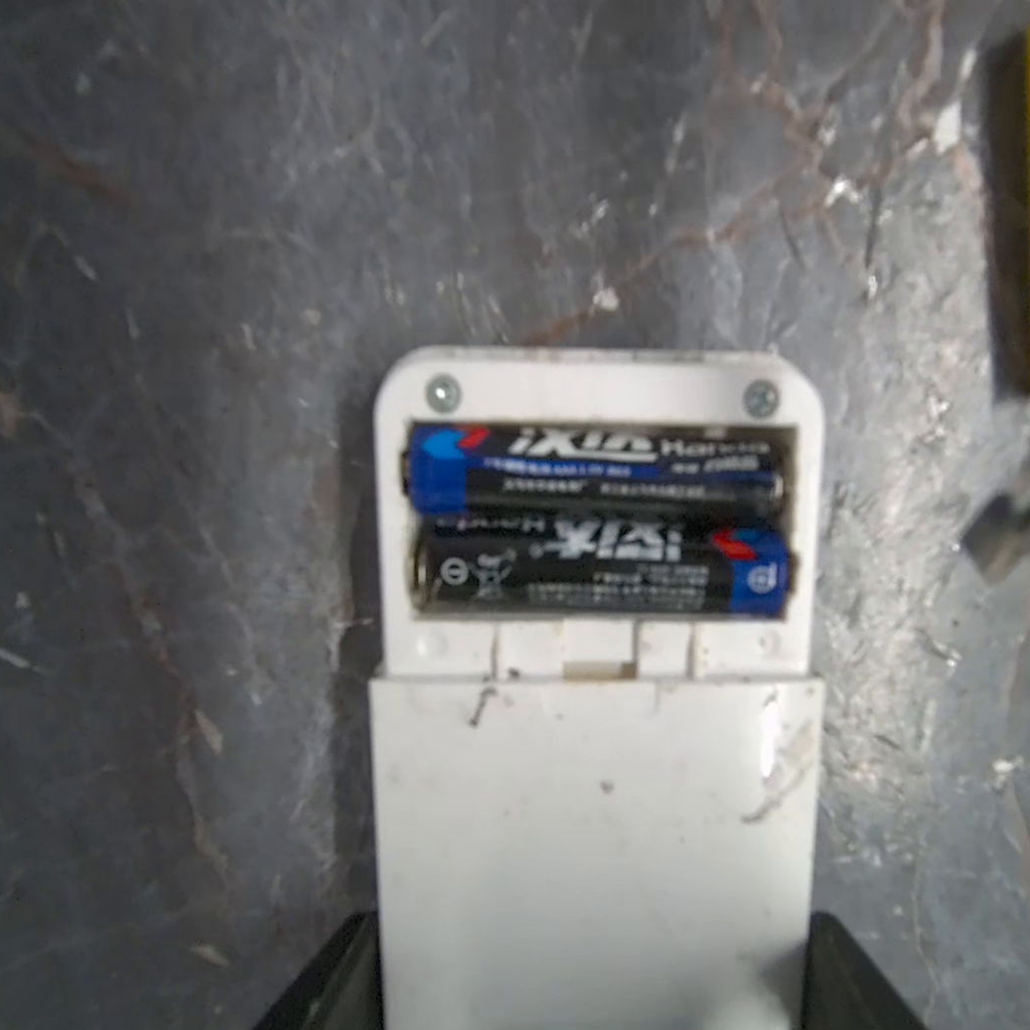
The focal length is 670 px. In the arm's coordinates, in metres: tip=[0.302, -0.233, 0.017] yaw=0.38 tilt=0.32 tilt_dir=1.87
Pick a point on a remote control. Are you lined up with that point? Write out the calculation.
Remote control: pixel (593, 806)
Spot straight below the gripper: (582, 962)
Gap right in the image ≈ 0.001 m
Gap up in the image ≈ 0.027 m
Image right, in the arm's axes = (cos(yaw), sin(yaw)) = (cos(0.38), sin(0.38)) = (0.929, 0.371)
Image up, in the arm's axes = (-sin(yaw), cos(yaw)) = (-0.371, 0.929)
Move = gap right × image right + gap up × image up = 0.001 × (0.929, 0.371) + 0.027 × (-0.371, 0.929) = (-0.009, 0.025) m
Goal = tip + move = (0.302, -0.233) + (-0.009, 0.025) = (0.293, -0.208) m
Length of the move = √((-0.009)² + 0.025²) = 0.027 m
Lined up (within 0.02 m)? 0.027 ≥ 0.02, so no
